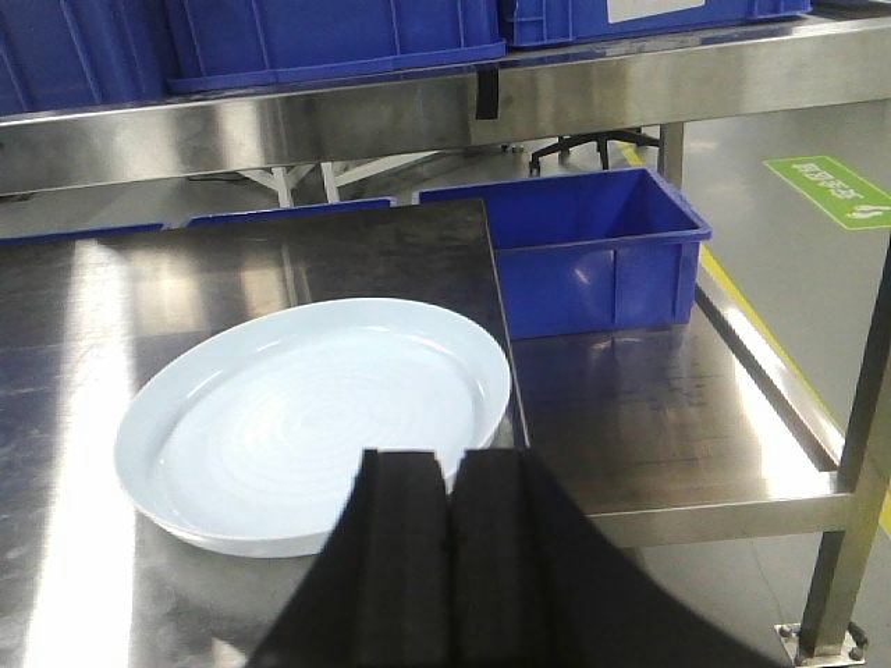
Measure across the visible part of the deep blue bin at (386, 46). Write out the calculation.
Real span ~ 31.5 cm
Edges: (177, 46), (504, 46)
Span in pixels = 504 - 177 = 327 px
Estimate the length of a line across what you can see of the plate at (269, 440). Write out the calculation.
Real span ~ 17.8 cm
Edges: (142, 511), (477, 326)
Span in pixels = sqrt((477 - 142)**2 + (511 - 326)**2) = 383 px
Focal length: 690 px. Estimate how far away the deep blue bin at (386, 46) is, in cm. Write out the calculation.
Depth = focal length * real span / span in pixels = 690 * 31.5 / 327 = 66.5 cm
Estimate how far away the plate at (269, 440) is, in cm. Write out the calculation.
Depth = focal length * real span / span in pixels = 690 * 17.8 / 383 = 32.1 cm
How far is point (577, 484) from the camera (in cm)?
87.2
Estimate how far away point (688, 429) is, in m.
0.946
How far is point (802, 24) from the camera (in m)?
0.604
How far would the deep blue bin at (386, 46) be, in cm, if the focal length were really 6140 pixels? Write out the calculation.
Depth = focal length * real span / span in pixels = 6140 * 31.5 / 327 = 591.5 cm
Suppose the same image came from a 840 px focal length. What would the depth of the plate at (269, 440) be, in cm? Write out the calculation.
Depth = focal length * real span / span in pixels = 840 * 17.8 / 383 = 39.0 cm
